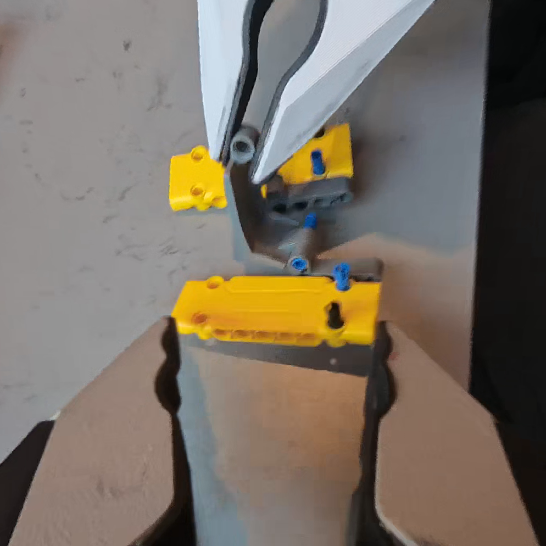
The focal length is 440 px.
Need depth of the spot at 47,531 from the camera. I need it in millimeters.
Looks like 62 mm.
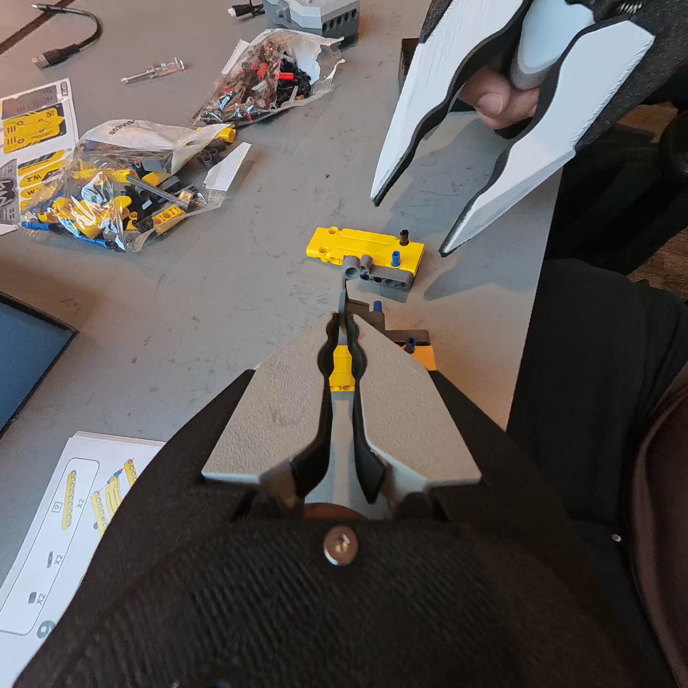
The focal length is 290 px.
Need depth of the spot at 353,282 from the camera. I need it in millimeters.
Looks like 187 mm.
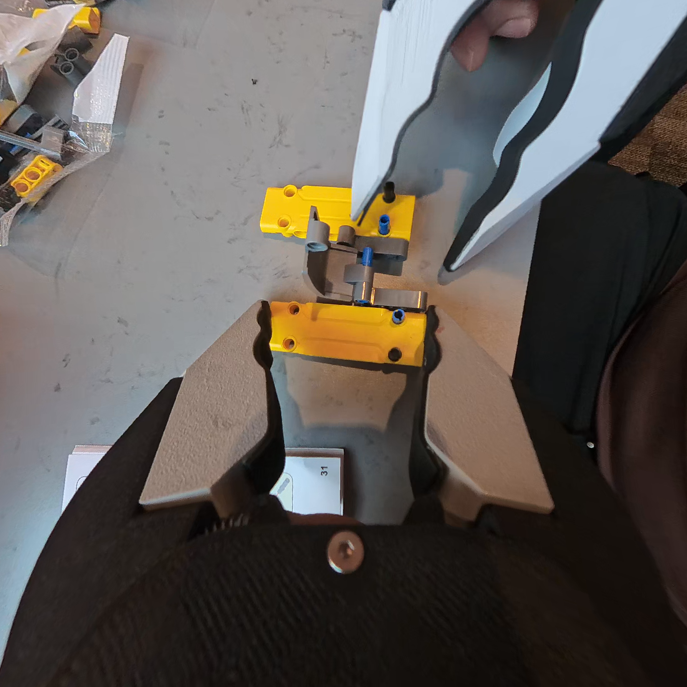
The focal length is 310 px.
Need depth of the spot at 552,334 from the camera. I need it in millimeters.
Looks like 248 mm.
